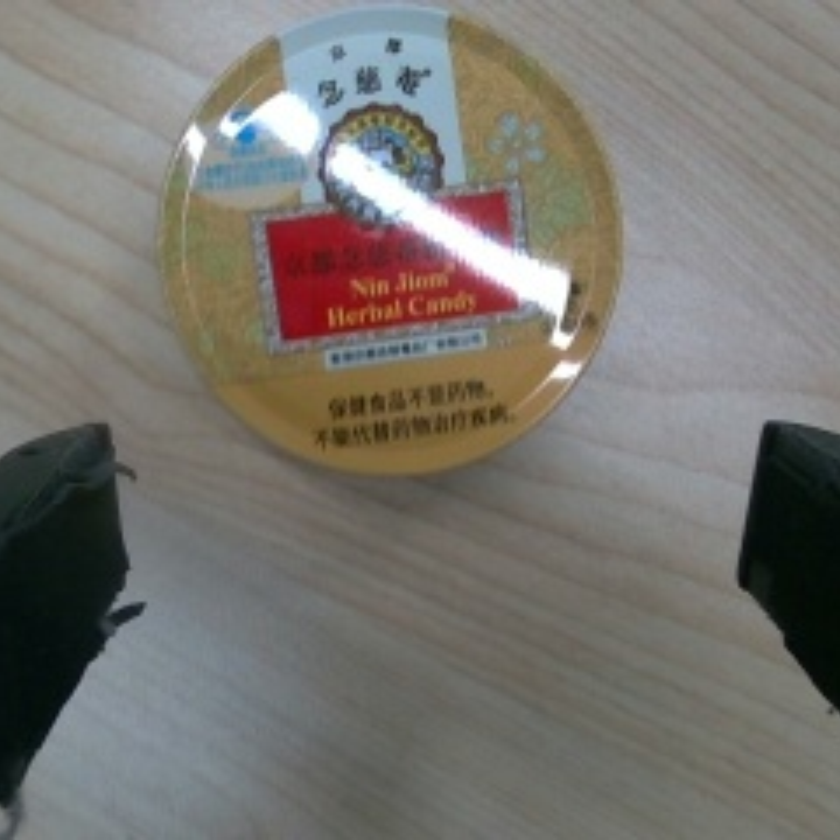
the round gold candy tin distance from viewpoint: 0.112 m
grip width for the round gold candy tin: 0.068 m
